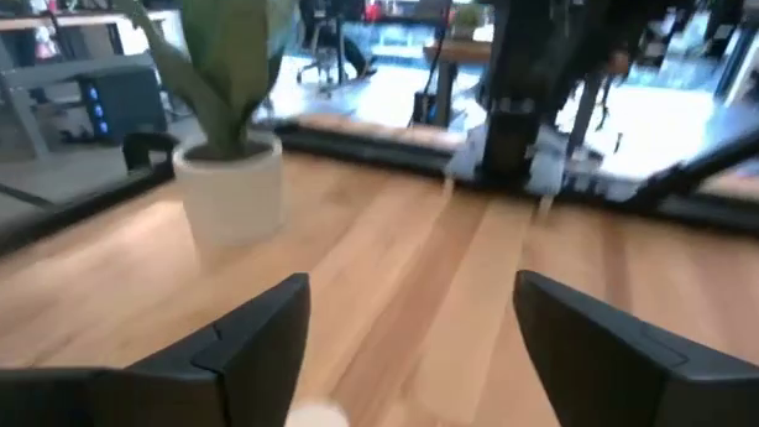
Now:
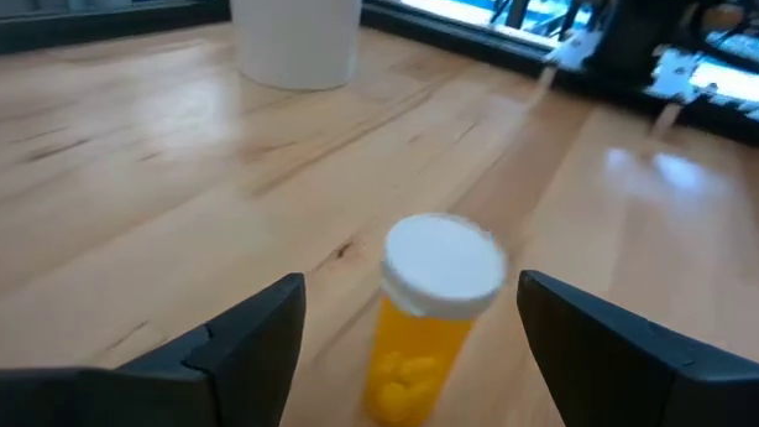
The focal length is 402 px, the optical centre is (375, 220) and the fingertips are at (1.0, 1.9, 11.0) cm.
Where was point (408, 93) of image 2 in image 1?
[334, 224]
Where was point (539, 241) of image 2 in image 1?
[431, 354]
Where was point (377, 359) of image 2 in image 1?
out of view
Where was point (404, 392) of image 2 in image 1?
out of view
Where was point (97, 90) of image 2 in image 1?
[74, 281]
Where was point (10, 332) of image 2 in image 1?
out of view
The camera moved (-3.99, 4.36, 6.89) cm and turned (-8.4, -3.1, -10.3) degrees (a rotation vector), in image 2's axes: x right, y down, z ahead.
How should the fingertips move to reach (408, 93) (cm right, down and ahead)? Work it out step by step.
In image 1: (334, 224)
Lens distortion: small
Corrected for the turn = (334, 224) rotated by (8.4, 3.1, 10.3) degrees = (361, 160)
Shift in y = 160 − 93 = 67 px
Pixels from centre = 160 − 220 = -60 px
Depth = (focal length × move down − pixels from centre × move ahead) / shift = (402 × 4.36 − (-60) × 6.89) / 67 = (1752.72 − (-413.4)) / 67 = 2166.12 / 67 = 32.3 cm
Right of the camera = (x − centre x) × depth / focal length = (408 − 375) × 32.3 / 402 = 2.7 cm
Down from the camera = (y − centre y) × depth / focal length = (93 − 220) × 32.3 / 402 = -10.2 cm
Offset = (right, down, depth) − fingertips = (2.7, -10.2, 32.3) − (1.0, 1.9, 11.0) = (1.7, -12.1, 21.3) cm
Between the fingers? no
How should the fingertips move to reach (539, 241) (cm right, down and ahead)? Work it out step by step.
In image 1: (431, 354)
Lens distortion: small
Corrected for the turn = (431, 354) rotated by (8.4, 3.1, 10.3) degrees = (432, 302)
Shift in x = 432 − 539 = -107 px
Pixels from centre = 432 − 375 = 57 px
Depth = (focal length × move right − pixels from centre × move ahead) / shift = (402 × (-3.99) − 57 × 6.89) / (-107) = (-1603.98 − 392.73) / (-107) = -1996.71 / (-107) = 18.7 cm
Right of the camera = (x − centre x) × depth / focal length = (539 − 375) × 18.7 / 402 = 7.6 cm
Down from the camera = (y − centre y) × depth / focal length = (241 − 220) × 18.7 / 402 = 1.0 cm
Offset = (right, down, depth) − fingertips = (7.6, 1.0, 18.7) − (1.0, 1.9, 11.0) = (6.6, -0.9, 7.7) cm
Between the fingers? no
